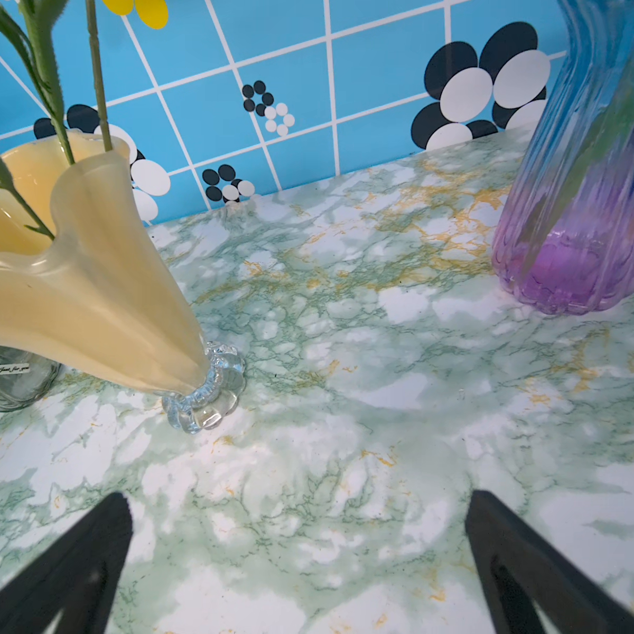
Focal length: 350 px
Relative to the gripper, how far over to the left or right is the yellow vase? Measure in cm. 11.4cm to the left
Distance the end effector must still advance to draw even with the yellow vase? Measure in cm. 11.0cm
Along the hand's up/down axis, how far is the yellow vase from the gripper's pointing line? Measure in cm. 0.7cm up
